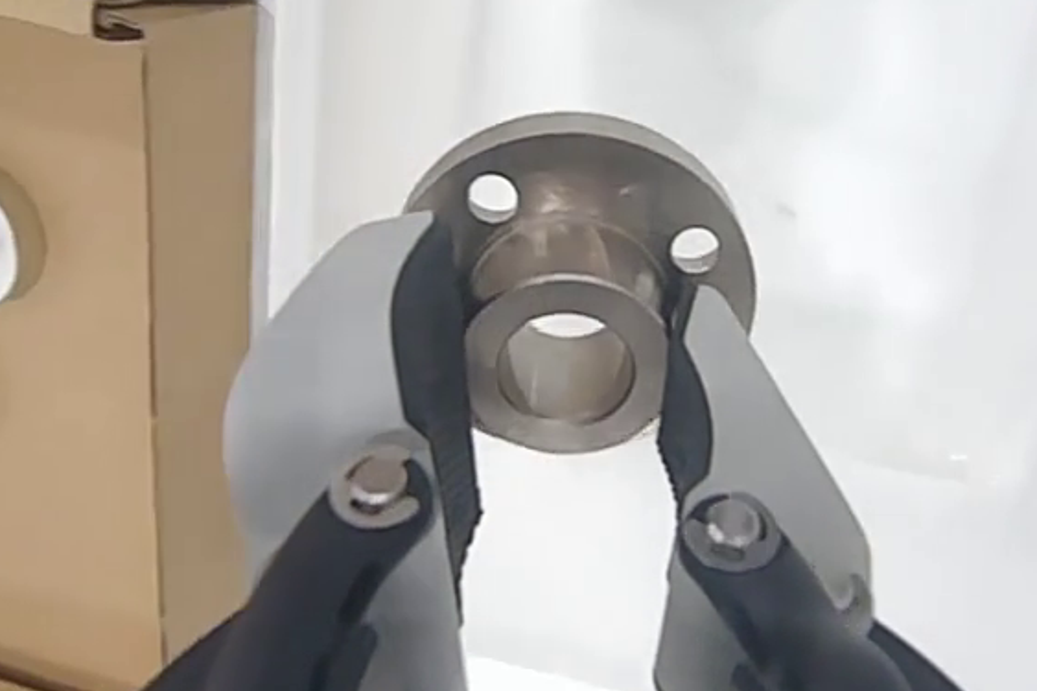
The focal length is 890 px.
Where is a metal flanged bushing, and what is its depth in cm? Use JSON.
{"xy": [579, 222], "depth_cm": 12.8}
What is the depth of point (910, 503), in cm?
26.3
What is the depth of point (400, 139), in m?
0.253
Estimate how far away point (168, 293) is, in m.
0.225
